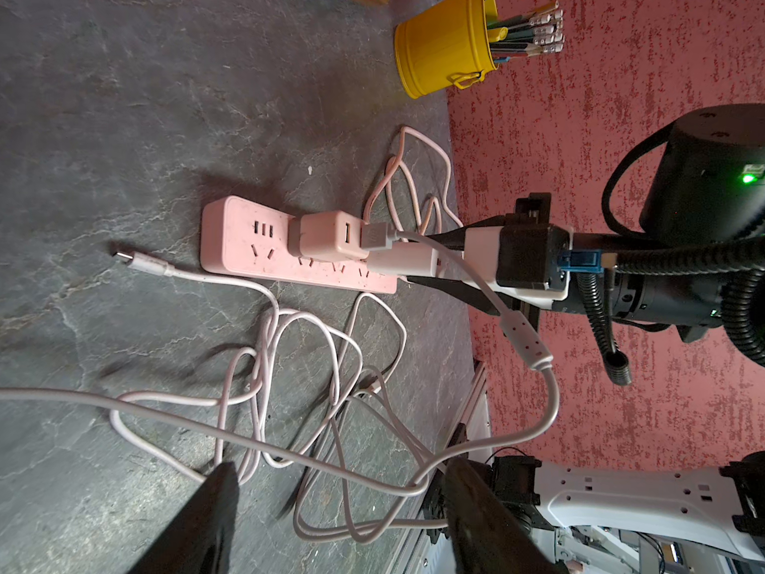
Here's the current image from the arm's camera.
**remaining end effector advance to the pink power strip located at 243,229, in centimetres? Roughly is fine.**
14 centimetres or so.

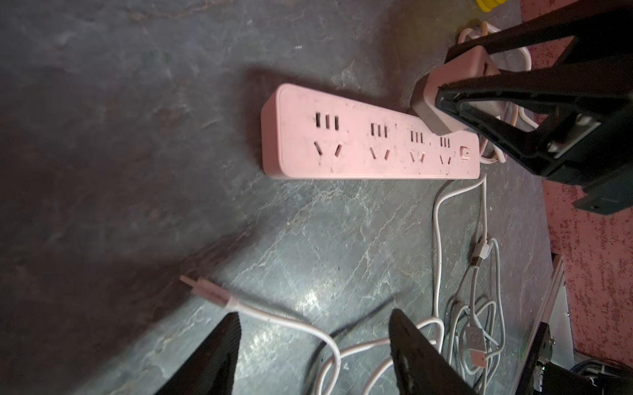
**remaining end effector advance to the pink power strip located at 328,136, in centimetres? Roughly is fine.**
6 centimetres or so.

